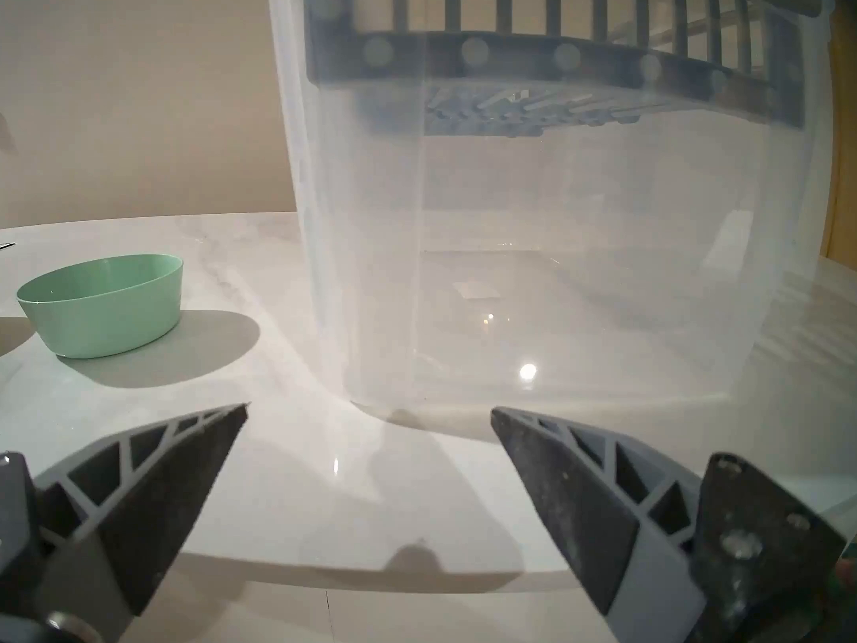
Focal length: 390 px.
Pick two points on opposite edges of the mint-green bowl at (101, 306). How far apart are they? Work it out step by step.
Physical span ≈ 9.9 cm
Edges: (30, 321), (181, 293)
Span in pixels = √((181 − 30)² + (321 − 293)²) = 154 px
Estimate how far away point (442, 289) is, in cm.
16.1
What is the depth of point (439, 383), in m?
0.18
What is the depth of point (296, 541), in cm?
12.1
